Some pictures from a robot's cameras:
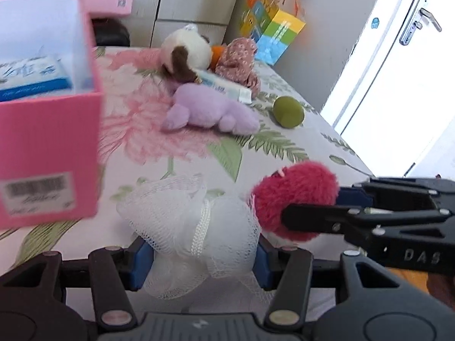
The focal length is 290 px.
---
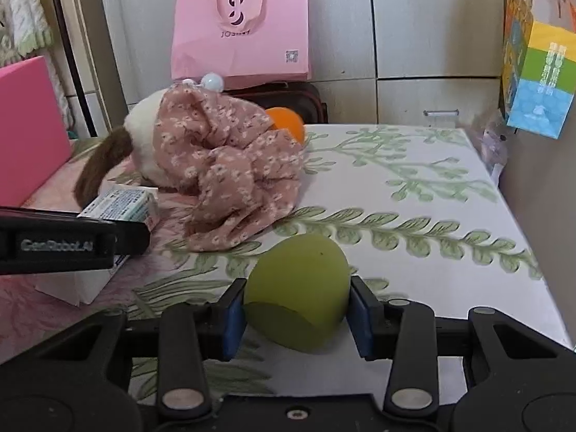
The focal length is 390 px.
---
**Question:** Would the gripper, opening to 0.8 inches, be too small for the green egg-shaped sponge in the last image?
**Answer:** Yes.

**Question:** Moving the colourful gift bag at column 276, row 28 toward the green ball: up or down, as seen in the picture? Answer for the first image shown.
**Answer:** Down.

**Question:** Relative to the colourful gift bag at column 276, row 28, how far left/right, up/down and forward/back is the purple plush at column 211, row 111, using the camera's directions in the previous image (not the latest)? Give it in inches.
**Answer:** Left: 8.8 inches, down: 14.4 inches and back: 18.8 inches.

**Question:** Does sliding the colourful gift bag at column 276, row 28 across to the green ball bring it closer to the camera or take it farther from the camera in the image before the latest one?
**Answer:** Closer.

